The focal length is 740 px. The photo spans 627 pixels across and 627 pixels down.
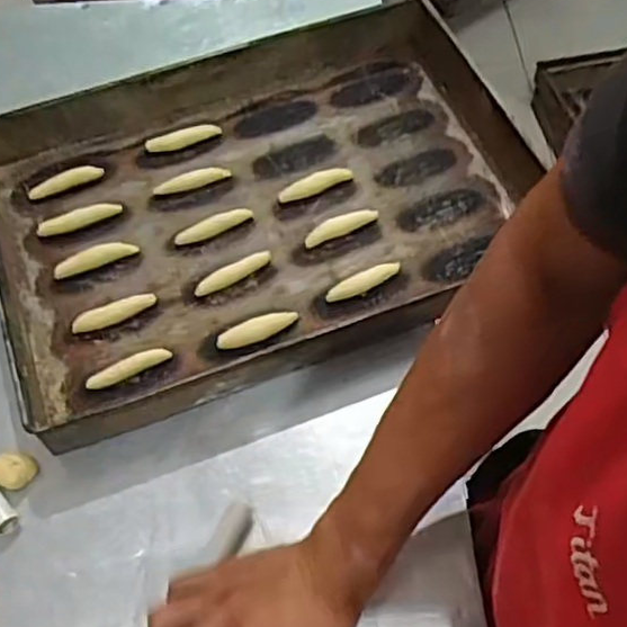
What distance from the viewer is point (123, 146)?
0.798m

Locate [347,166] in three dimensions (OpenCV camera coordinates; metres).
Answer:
(0.034, -0.149, 0.774)

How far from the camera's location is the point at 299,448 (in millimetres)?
606

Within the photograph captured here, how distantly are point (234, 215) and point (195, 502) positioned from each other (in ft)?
0.956

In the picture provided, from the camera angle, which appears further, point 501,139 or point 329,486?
point 501,139

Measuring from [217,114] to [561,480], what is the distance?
0.603m

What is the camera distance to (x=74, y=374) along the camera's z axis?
651 mm

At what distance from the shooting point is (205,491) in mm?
587

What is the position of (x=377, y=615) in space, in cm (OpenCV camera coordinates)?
(4.8, 22.7, 53.4)

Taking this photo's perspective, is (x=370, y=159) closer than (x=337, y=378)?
No

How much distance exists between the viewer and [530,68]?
2.128 meters

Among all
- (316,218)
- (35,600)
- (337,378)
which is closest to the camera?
(35,600)

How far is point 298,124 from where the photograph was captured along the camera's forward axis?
81.0cm

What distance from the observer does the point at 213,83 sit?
805mm

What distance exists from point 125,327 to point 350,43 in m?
0.408

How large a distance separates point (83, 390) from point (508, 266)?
0.385m

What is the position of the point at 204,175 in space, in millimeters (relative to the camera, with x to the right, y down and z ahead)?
(-112, -138, 762)

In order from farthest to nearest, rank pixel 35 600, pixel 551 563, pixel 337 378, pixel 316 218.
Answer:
1. pixel 316 218
2. pixel 337 378
3. pixel 35 600
4. pixel 551 563

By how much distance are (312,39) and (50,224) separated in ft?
1.129

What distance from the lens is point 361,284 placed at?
0.689 meters

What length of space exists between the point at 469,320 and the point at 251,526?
0.251m

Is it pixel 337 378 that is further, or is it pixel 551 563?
pixel 337 378

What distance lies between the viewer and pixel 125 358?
0.652 meters
